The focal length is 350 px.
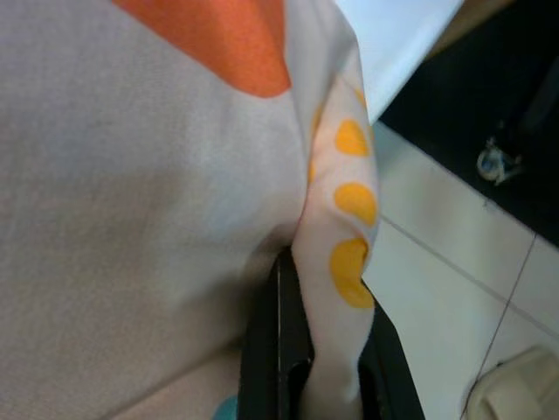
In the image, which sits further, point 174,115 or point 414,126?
point 414,126

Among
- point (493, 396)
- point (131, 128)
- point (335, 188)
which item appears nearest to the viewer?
point (131, 128)

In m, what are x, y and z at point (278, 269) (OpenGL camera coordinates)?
(0.000, -0.014, -0.078)

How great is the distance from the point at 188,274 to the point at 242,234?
1.4cm

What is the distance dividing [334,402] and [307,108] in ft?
0.224

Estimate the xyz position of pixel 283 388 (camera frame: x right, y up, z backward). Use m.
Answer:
(0.001, -0.031, -0.060)

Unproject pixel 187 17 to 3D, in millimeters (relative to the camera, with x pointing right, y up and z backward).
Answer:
(-17, 35, -65)

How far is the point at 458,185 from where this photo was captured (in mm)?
872

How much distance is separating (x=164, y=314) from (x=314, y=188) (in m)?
0.044

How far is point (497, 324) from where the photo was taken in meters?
0.844

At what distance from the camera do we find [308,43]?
0.097 metres

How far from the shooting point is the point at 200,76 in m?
0.068

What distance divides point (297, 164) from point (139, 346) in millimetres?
52

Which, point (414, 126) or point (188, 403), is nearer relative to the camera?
point (188, 403)

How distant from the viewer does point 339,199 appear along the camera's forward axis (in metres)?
0.081

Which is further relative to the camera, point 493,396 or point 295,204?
point 493,396

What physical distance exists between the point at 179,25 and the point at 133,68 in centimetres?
1.2

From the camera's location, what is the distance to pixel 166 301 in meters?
0.073

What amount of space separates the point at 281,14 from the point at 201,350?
0.080 m

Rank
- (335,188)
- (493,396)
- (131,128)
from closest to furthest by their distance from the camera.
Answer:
(131,128)
(335,188)
(493,396)

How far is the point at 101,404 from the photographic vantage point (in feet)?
0.226

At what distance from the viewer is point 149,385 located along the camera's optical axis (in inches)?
2.93

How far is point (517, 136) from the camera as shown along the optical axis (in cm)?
79.5
